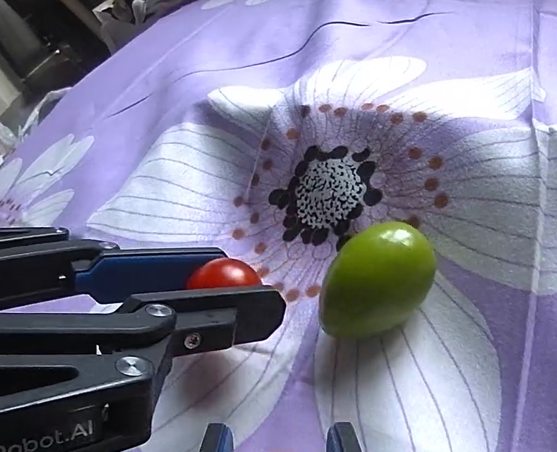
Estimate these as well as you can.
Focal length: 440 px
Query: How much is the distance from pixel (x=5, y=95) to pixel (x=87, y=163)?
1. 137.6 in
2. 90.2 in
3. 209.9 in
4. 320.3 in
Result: 2.
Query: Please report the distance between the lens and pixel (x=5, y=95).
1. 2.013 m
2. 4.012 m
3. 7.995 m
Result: 1.
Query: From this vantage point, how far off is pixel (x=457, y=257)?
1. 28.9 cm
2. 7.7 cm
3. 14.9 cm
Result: 3.
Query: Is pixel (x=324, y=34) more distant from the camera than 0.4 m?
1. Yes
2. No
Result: 2.
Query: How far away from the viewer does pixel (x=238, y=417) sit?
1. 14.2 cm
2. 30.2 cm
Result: 1.
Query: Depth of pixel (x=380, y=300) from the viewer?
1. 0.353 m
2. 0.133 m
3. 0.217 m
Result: 2.
